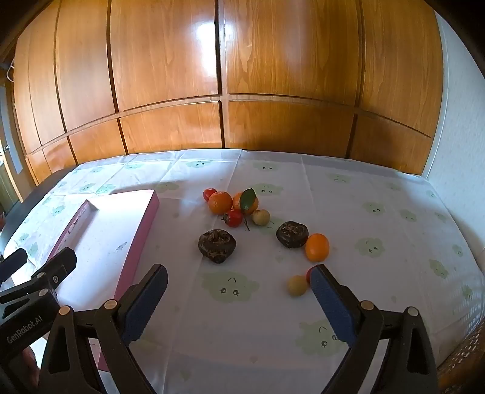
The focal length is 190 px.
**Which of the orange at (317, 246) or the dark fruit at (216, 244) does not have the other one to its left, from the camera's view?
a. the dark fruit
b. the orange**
a

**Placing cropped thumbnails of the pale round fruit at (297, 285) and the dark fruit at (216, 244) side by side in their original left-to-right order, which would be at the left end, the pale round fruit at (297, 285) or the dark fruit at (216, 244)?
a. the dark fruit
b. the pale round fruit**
a

